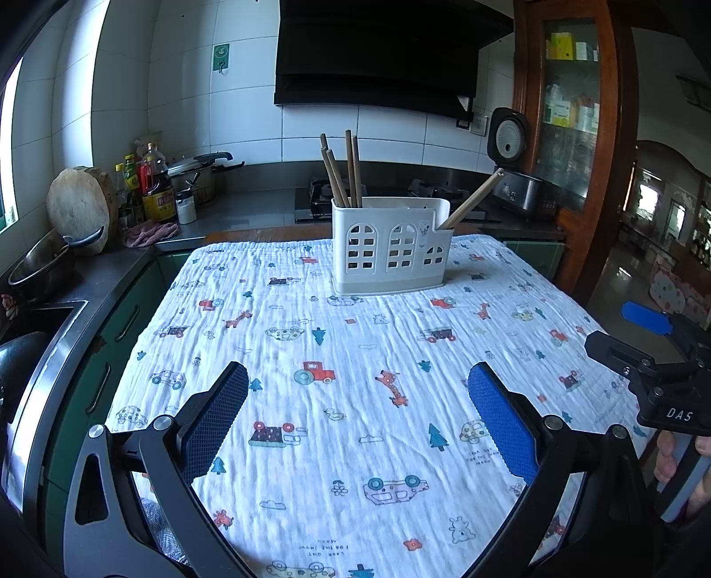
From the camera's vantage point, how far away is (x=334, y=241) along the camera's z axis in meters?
0.400

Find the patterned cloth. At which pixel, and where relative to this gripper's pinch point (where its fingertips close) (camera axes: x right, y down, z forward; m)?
(355, 355), offset (-0.004, 0.048, 0.197)

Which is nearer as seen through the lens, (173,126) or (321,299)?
(321,299)

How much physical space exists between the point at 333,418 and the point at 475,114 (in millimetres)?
1461

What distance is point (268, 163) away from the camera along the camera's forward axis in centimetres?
105.7

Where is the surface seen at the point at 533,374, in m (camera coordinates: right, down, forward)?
(0.233, 0.115, 0.298)

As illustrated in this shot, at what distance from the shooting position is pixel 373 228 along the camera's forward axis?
1.259 feet

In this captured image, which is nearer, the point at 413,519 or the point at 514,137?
the point at 413,519

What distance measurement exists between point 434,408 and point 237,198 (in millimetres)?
1052

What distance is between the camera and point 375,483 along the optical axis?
0.193 metres

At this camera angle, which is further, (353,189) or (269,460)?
(353,189)

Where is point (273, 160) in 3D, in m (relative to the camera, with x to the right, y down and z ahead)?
(-0.378, -0.558, 1.075)

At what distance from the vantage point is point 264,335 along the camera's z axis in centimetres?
34.7

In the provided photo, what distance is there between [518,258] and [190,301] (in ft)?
2.394

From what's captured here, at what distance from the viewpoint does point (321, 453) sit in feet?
0.712

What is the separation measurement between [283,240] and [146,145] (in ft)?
2.933

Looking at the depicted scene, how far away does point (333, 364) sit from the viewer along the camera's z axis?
31.2cm

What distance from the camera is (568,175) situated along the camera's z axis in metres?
0.947
